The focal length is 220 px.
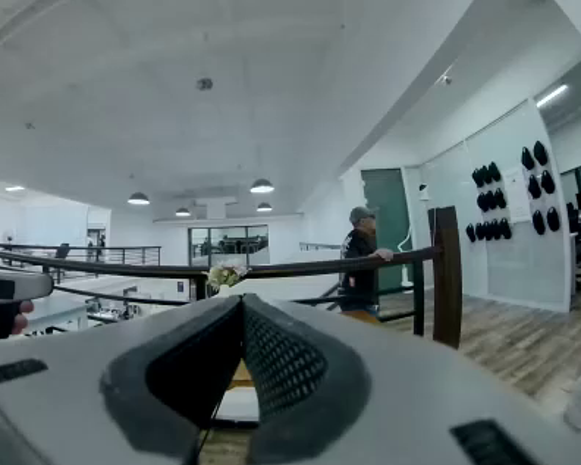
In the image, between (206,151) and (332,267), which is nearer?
(332,267)

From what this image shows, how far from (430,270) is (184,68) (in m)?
5.158

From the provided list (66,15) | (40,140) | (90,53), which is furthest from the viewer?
(40,140)

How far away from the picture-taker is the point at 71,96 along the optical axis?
6.467 ft

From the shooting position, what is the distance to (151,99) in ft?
8.528

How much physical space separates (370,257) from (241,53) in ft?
9.007

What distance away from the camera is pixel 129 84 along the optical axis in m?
2.189

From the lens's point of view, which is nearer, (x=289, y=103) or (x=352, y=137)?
(x=352, y=137)

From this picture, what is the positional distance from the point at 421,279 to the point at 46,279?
5.673 ft

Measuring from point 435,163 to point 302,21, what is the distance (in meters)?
3.170

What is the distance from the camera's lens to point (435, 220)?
149.6cm

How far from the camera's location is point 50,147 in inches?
107.21

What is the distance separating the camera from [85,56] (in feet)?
4.907

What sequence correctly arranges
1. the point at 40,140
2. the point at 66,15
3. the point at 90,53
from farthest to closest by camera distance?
the point at 40,140
the point at 90,53
the point at 66,15

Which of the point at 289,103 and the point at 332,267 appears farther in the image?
the point at 289,103

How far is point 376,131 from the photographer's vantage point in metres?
2.052

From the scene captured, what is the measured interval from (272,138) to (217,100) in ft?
5.115

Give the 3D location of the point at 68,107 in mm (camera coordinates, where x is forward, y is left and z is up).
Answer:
(2160, 3689, 1955)

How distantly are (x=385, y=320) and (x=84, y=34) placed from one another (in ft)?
13.357

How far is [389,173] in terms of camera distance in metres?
4.036

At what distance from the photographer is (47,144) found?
8.591 feet

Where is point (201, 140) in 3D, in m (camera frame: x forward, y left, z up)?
(3.967, 1.776, 1.852)

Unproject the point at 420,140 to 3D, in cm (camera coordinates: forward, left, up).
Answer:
(375.7, -250.0, 160.2)
